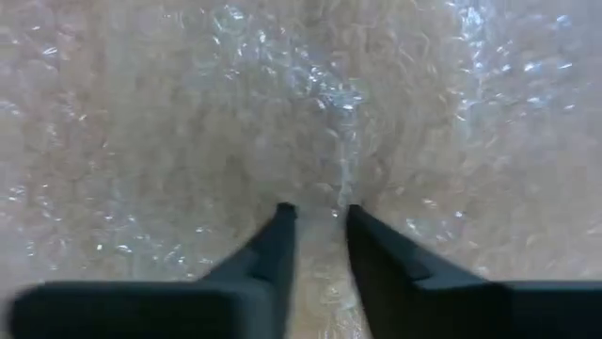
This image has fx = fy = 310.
Operator: pixel (282, 297) further than 40 mm from cam
Robot: yes
Operator: From this vantage point, how far off is pixel (234, 155)? Give it in mm. Roughly is fine.
Robot: 93 mm.
Operator: I want to know how far pixel (199, 125) is from the camera. Give it in mm. Roughly is fine.
Robot: That's 90 mm.
Operator: How far back from the lens is pixel (403, 193)? Give it in mm. Roughly is fine.
Robot: Looks like 101 mm.
Operator: At what distance from the camera does pixel (437, 59) appear? Give it in mm. Roughly is fine.
Robot: It's roughly 89 mm from the lens.
